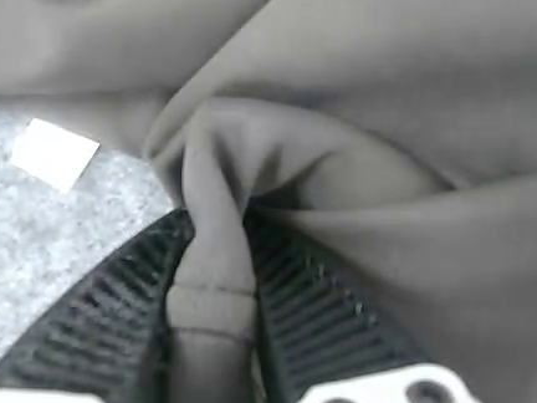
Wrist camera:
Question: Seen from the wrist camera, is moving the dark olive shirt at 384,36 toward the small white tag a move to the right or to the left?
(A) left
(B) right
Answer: (A)

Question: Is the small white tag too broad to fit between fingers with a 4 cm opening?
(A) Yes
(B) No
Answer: (B)

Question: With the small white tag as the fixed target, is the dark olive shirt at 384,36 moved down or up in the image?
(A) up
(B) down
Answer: (B)

